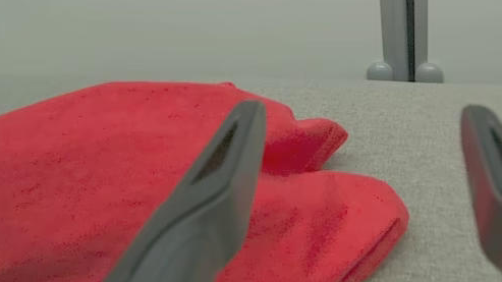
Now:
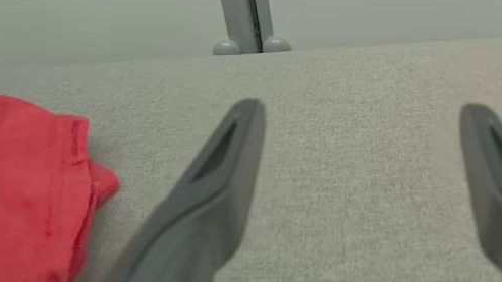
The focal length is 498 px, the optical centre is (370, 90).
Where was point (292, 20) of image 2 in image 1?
[454, 54]
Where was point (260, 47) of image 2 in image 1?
[412, 72]
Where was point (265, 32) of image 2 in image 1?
[419, 58]
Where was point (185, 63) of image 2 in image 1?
[371, 90]
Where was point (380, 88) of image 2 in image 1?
out of view
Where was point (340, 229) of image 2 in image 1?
out of view
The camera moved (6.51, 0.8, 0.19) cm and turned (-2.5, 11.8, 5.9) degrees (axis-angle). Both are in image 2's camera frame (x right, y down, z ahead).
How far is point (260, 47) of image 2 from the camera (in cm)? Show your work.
In image 1: (412, 72)
Lens distortion: small
Corrected for the turn = (412, 72) rotated by (2.5, -11.8, -5.9) degrees = (306, 51)
Disparity in x = 306 - 260 = 46 px
Pixels from centre = 306 - 370 = -64 px
Depth = (focal length · move right - pixels from centre · move ahead) / disparity = (498 · 6.51 - (-64) · 0.19) / 46 = (3241.98 - (-12.16)) / 46 = 3254.14 / 46 = 70.7 cm
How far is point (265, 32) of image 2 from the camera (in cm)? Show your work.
In image 1: (419, 58)
Lens distortion: small
Corrected for the turn = (419, 58) rotated by (2.5, -11.8, -5.9) degrees = (312, 36)
Disparity in x = 312 - 265 = 47 px
Pixels from centre = 312 - 370 = -58 px
Depth = (focal length · move right - pixels from centre · move ahead) / disparity = (498 · 6.51 - (-58) · 0.19) / 47 = (3241.98 - (-11.02)) / 47 = 3253 / 47 = 69.2 cm
